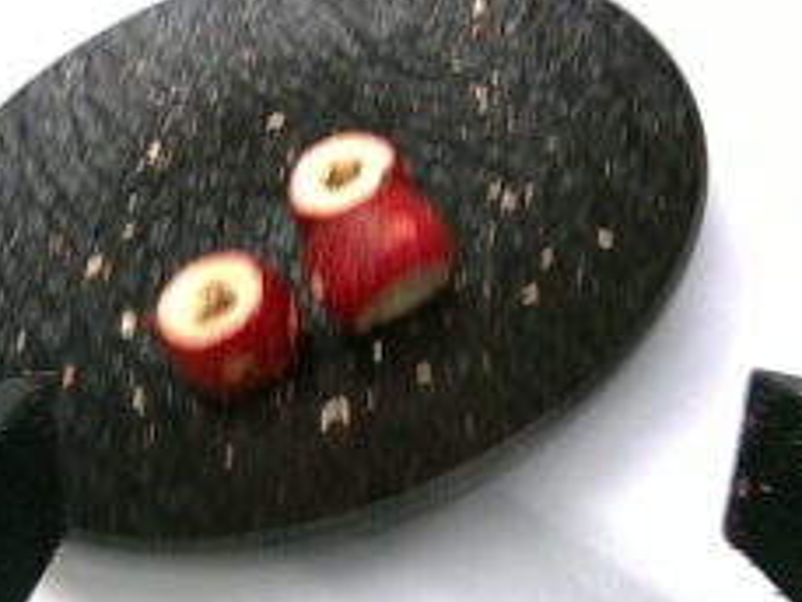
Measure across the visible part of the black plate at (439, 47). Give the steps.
Real size: about 16.6 cm
Edge pixels: (57, 370), (671, 64)
Size in pixels = sqrt((671 - 57)^2 + (370 - 64)^2) = 686 px
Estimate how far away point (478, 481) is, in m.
0.156
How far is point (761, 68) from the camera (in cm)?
20.7
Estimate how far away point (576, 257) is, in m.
0.163
